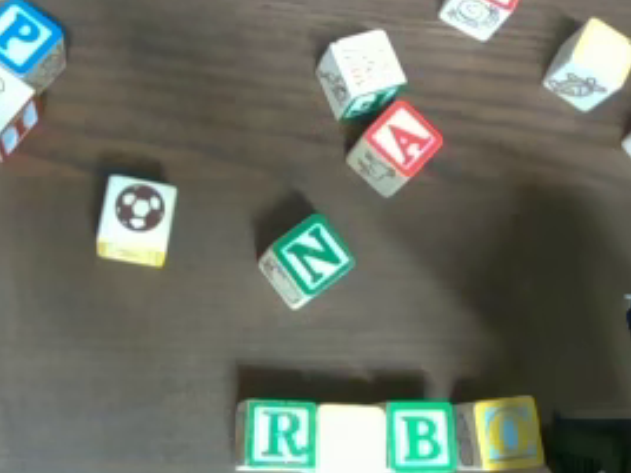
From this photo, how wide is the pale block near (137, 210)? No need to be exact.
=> 1 inch
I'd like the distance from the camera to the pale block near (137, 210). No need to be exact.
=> 13 inches
